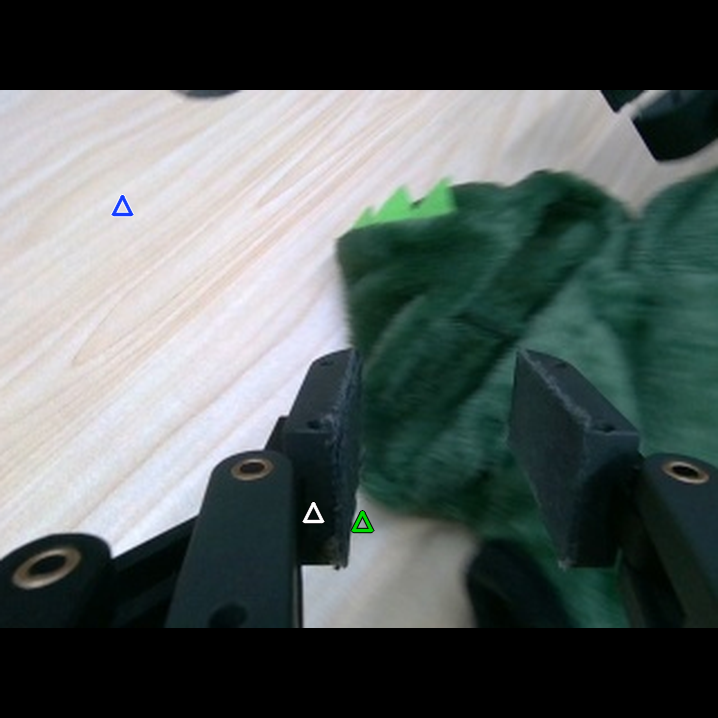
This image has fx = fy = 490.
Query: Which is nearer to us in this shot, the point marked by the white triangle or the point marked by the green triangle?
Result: The nearer one is the point marked by the white triangle.
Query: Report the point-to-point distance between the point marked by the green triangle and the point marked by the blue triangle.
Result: Roughly 179 mm in a straight line.
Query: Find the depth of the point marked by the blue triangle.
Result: Estimated at 229 mm.
